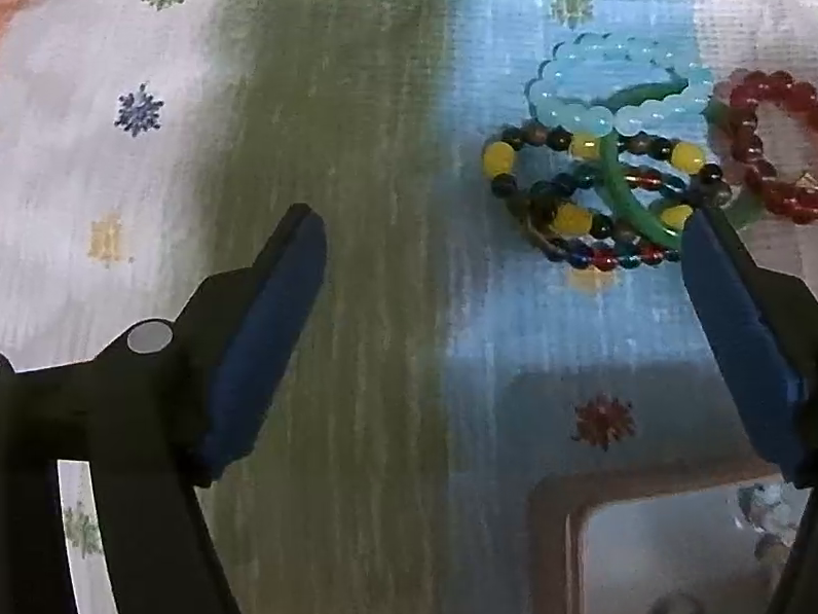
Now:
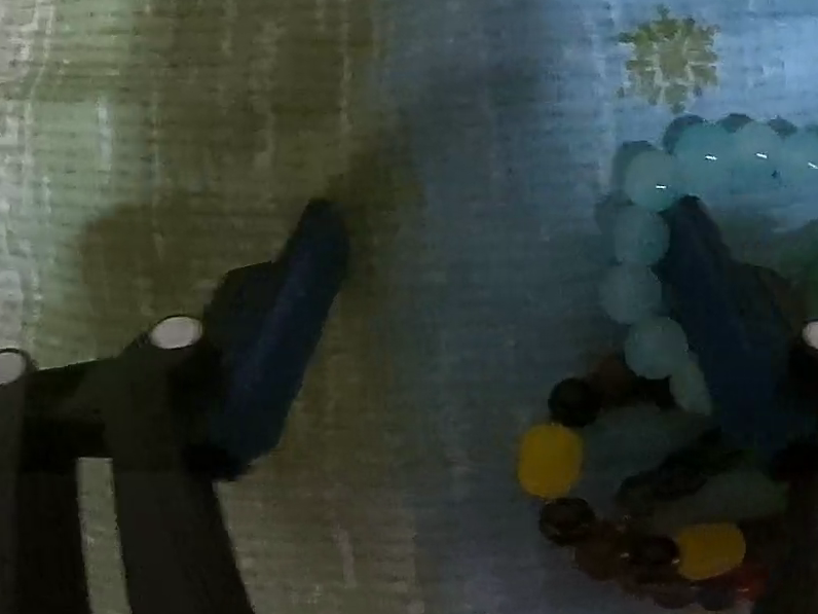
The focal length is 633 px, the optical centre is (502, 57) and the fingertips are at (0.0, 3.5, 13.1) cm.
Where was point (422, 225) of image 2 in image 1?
[454, 62]
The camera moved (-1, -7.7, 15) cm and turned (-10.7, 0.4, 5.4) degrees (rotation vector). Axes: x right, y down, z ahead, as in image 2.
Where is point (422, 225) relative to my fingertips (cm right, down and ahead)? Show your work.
Match in image 1: (454, 62)
Lens distortion: small
Corrected for the turn = (454, 62) rotated by (10.7, -0.4, -5.4) degrees = (444, -52)
Disparity in y = -52 − 225 = -277 px
Pixels from centre = -52 − 57 = -109 px
Depth = (focal length × move down − pixels from centre × move ahead) ÷ disparity = (633 × (-7.7) − (-109) × 15) ÷ (-277) = (-4874.1 − (-1635)) ÷ (-277) = -3239.1 ÷ (-277) = 11.7 cm
Right of the camera = (x − centre x) × depth ÷ focal length = (422 − 502) × 11.7 ÷ 633 = -1.5 cm
Down from the camera = (y − centre y) × depth ÷ focal length = (225 − 57) × 11.7 ÷ 633 = 3.1 cm
Offset = (right, down, depth) − fingertips = (-1.5, 3.1, 11.7) − (0.0, 3.5, 13.1) = (-1.5, -0.4, -1.4) cm
Between the fingers? yes
